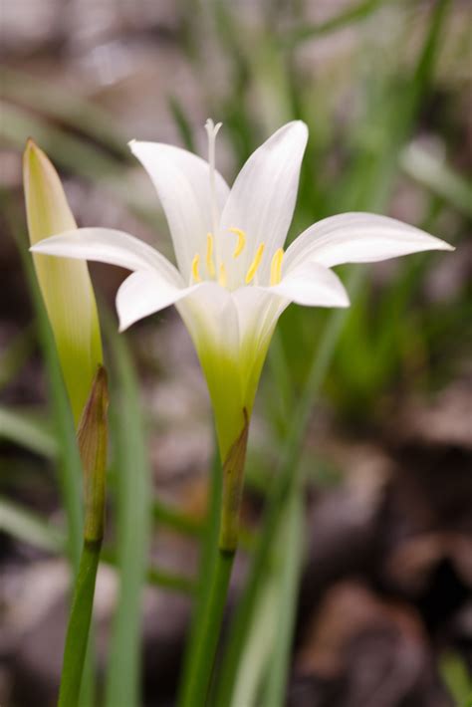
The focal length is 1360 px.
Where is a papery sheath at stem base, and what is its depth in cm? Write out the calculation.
Pixel: (95, 455)
Endpoints: (93, 541), (101, 365)
Size in pixels = √((101 − 93)² + (541 − 365)²) = 176 px
True size ≈ 3.3 cm
Distance = focal length × true size / size in pixels = 1360 × 3.3 / 176 = 25.5 cm
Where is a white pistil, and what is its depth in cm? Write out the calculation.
Pixel: (211, 162)
Endpoints: (210, 117), (215, 235)
Size in pixels = √((215 − 210)² + (235 − 117)²) = 118 px
True size ≈ 2.3 cm
Distance = focal length × true size / size in pixels = 1360 × 2.3 / 118 = 26.5 cm
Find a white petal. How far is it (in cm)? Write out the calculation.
Pixel: (357, 240)
Endpoints: (288, 248), (451, 246)
Size in pixels = √((451 − 288)² + (248 − 246)²) = 163 px
True size ≈ 3.0 cm
Distance = focal length × true size / size in pixels = 1360 × 3.0 / 163 = 25.0 cm
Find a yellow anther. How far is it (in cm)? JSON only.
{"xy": [210, 255], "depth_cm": 27.3}
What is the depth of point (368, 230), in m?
0.245
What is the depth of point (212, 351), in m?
0.252
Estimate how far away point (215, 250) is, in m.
0.273
